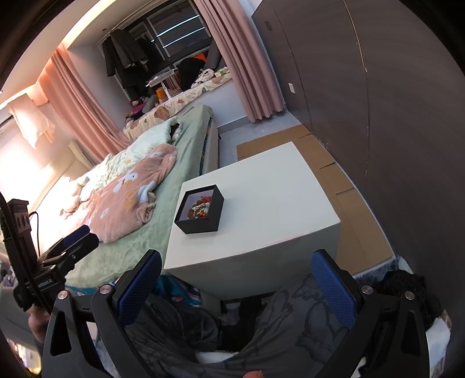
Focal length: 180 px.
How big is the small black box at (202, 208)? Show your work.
Physical size ≈ 12.7 cm
Edges: (177, 211), (222, 207)
Size in pixels = √((222 - 177)² + (211 - 207)²) = 45 px
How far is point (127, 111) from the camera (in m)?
2.080
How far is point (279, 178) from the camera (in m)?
0.484
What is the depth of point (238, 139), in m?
1.757
